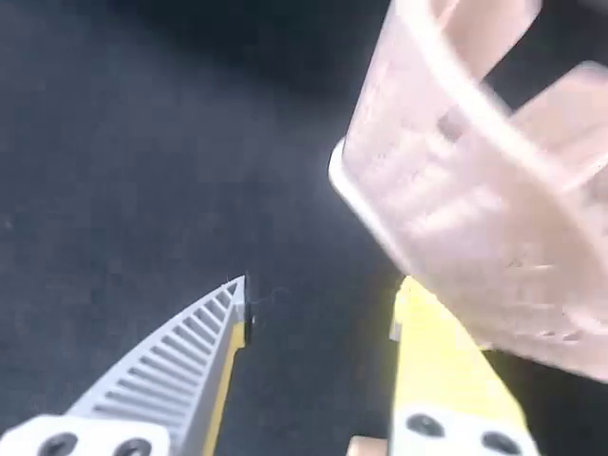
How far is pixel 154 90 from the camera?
0.248 meters

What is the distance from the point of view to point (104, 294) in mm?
239

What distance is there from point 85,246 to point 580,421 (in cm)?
28.6

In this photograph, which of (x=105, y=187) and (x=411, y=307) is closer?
(x=411, y=307)

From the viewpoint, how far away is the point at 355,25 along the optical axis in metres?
0.249

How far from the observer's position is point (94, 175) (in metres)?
0.245

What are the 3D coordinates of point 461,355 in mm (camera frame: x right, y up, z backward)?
(37, -29, -94)

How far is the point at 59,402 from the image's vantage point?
0.234 m

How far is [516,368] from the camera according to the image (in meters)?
0.235

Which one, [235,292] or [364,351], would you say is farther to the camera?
[364,351]

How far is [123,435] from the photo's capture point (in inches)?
2.76

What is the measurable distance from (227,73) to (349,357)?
174 mm

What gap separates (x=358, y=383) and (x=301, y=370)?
0.104 feet

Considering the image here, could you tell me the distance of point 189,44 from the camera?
0.819 ft

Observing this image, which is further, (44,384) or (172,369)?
(44,384)

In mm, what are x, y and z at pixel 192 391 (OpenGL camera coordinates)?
(-20, -33, -85)

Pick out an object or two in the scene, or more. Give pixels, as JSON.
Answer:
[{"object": "basket", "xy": [475, 189]}]
